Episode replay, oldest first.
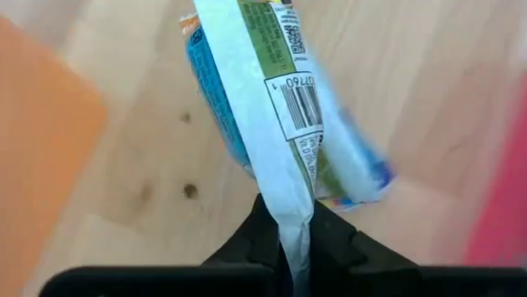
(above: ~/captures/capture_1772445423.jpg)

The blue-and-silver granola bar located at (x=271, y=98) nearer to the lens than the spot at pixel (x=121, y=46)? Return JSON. {"result": true}
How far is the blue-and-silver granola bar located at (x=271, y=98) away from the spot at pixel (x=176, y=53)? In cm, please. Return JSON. {"result_cm": 10.1}
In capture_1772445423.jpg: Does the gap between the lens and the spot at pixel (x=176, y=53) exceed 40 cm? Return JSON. {"result": false}
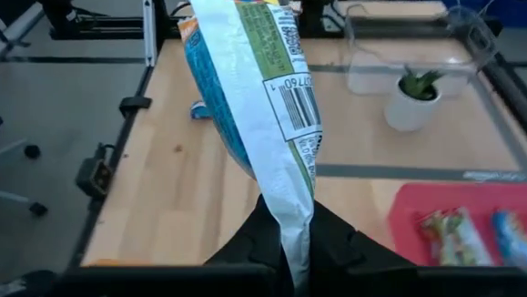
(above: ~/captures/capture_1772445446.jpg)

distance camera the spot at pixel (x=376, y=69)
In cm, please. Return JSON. {"result_cm": 55.2}
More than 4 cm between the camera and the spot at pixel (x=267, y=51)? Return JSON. {"result": true}
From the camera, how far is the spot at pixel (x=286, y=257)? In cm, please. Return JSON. {"result_cm": 8.0}
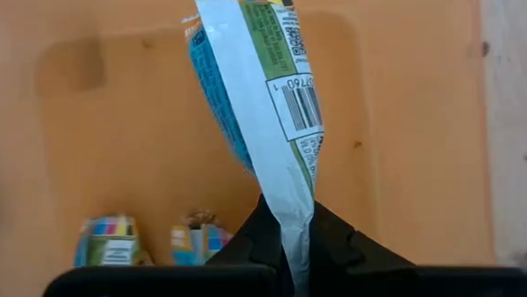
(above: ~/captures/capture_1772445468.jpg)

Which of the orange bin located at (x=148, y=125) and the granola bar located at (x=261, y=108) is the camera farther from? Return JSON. {"result": "orange bin"}
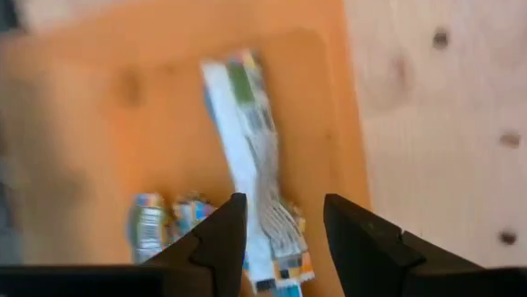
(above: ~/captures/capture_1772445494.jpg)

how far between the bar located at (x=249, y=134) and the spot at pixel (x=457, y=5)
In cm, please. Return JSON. {"result_cm": 12.9}
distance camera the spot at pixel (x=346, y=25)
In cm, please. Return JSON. {"result_cm": 17.2}
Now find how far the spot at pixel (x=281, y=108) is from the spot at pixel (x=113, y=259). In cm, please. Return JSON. {"result_cm": 17.9}
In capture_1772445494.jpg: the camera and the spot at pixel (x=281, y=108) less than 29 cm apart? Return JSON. {"result": true}
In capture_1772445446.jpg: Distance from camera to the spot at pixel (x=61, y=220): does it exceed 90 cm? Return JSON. {"result": true}
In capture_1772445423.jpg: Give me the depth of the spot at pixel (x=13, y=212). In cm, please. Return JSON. {"result_cm": 15.6}
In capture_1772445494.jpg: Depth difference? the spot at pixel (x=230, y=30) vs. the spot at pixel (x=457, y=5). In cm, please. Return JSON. {"result_cm": 3.4}
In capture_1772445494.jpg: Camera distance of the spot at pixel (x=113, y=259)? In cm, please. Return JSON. {"result_cm": 23.0}
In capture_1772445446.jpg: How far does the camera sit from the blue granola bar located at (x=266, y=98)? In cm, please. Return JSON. {"result_cm": 8.8}
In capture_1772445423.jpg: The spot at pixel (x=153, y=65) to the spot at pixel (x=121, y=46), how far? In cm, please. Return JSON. {"result_cm": 2.2}
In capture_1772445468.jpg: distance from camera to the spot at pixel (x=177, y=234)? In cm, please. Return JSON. {"result_cm": 13.3}
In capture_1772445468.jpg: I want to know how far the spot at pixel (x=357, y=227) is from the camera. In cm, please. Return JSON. {"result_cm": 15.5}
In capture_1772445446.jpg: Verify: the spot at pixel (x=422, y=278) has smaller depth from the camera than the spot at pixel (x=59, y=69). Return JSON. {"result": true}
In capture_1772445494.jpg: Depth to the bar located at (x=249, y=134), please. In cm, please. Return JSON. {"result_cm": 15.8}
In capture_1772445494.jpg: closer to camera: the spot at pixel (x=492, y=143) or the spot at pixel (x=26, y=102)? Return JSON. {"result": "spot at pixel (x=492, y=143)"}
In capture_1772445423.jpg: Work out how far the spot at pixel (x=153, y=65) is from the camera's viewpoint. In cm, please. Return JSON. {"result_cm": 16.5}
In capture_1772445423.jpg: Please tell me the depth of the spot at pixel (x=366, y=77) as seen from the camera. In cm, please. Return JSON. {"result_cm": 16.8}
